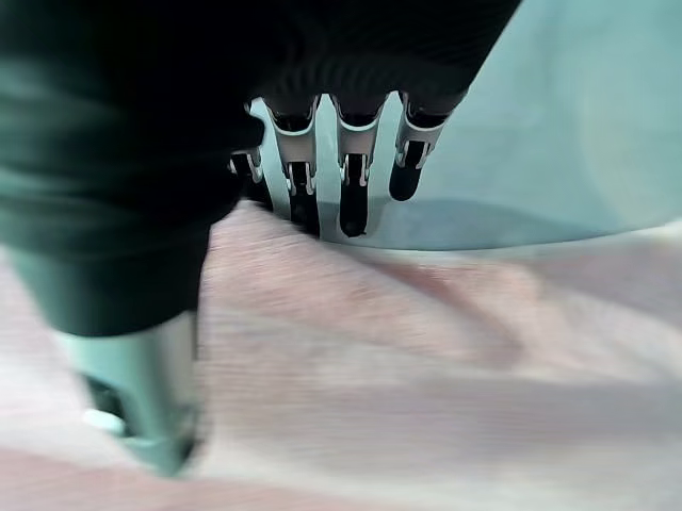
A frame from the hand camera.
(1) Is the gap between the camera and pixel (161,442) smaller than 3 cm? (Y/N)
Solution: N.
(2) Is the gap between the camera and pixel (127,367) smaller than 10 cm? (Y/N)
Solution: Y.
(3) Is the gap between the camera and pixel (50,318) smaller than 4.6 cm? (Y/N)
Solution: N.
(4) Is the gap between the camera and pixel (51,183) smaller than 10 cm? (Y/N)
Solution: Y.
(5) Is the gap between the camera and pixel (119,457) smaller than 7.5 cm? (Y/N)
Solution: N.
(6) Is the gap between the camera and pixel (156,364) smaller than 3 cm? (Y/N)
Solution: N.
